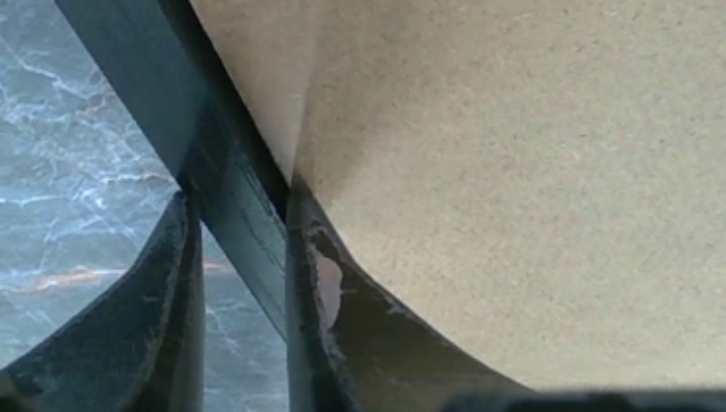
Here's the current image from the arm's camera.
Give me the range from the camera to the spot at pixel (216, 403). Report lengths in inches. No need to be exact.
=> about 10 in
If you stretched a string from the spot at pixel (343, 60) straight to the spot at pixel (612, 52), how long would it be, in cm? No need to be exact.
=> about 4 cm
